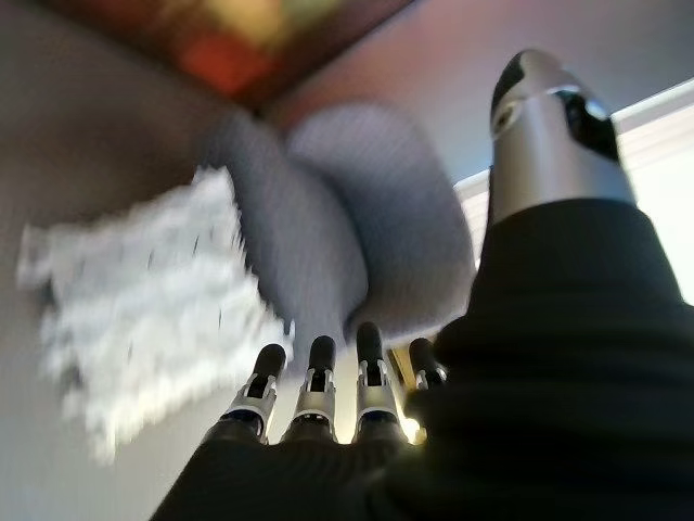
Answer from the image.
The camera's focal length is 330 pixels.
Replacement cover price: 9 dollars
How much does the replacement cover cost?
The replacement cover costs 9 dollars.
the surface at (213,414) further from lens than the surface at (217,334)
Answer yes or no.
Yes
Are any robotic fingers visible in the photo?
Yes, they are.
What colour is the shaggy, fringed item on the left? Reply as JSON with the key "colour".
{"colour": "white"}
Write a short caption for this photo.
Robot hand reaching towards soft furnishings
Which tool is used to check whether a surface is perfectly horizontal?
A spirit level
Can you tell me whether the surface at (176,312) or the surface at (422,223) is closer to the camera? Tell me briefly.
The surface at (176,312) is the nearer one.
